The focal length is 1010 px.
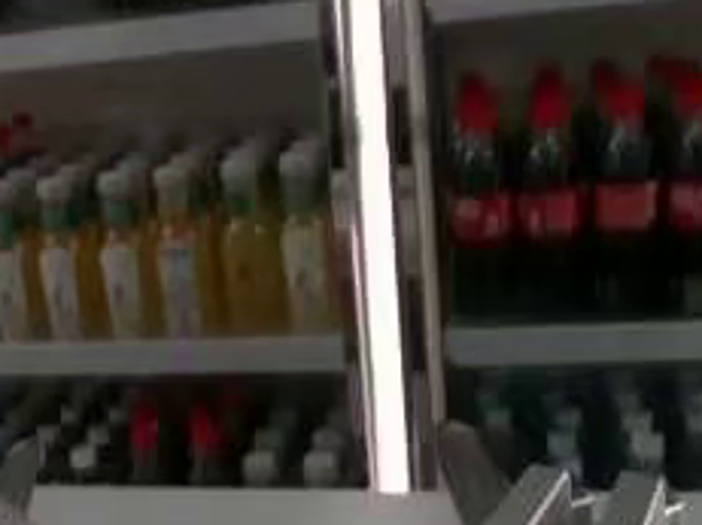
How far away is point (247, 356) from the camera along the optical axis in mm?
651

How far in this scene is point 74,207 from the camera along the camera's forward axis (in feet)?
2.183

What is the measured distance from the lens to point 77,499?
1.643 feet

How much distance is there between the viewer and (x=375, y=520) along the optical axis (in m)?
0.468

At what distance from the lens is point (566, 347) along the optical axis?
0.613 meters

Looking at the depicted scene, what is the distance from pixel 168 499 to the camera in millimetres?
495

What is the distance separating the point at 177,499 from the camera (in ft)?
1.623
